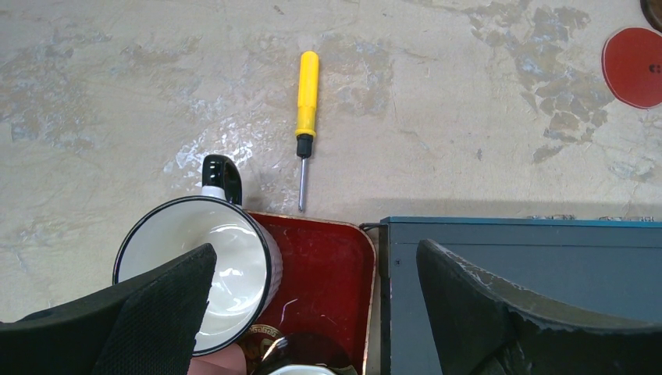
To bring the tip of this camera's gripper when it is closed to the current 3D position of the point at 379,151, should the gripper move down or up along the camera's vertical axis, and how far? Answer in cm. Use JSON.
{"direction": "up", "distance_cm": 6.1}

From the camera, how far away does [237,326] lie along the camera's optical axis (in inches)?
7.43

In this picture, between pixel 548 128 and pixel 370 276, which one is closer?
pixel 370 276

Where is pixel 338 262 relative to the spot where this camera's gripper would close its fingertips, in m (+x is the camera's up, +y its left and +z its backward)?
(-0.037, -0.010, -0.140)

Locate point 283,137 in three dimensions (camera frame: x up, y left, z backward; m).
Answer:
(0.048, 0.048, -0.307)

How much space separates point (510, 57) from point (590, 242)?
189mm

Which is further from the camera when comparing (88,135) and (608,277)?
(88,135)

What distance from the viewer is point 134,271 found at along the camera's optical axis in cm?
19.4

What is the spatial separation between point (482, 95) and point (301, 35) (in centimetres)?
18.4

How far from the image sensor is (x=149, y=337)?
3.66 inches

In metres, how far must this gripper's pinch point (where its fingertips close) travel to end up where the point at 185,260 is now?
0.06

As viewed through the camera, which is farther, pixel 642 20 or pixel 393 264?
pixel 642 20

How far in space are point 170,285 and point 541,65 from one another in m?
0.38

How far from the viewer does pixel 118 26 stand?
0.32 m

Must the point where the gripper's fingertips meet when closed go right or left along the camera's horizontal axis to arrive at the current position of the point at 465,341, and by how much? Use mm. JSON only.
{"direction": "right", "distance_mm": 45}

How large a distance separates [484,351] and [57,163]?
1.180 ft

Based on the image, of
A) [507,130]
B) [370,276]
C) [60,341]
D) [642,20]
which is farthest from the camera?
[642,20]

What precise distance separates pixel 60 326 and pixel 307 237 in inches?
9.02

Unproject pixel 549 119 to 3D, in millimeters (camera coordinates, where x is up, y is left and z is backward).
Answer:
(69, -207, -322)

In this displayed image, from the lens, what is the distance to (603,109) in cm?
32.7

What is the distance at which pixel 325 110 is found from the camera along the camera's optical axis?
313 millimetres

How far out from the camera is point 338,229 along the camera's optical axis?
11.18 inches

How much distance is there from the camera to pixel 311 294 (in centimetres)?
28.4

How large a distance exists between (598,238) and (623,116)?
149mm

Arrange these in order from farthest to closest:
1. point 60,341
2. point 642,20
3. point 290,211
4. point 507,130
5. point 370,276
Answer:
point 642,20 > point 507,130 > point 290,211 > point 370,276 > point 60,341

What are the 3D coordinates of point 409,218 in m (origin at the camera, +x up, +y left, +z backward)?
(-0.021, -0.056, -0.257)

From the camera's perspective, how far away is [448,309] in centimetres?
10.8
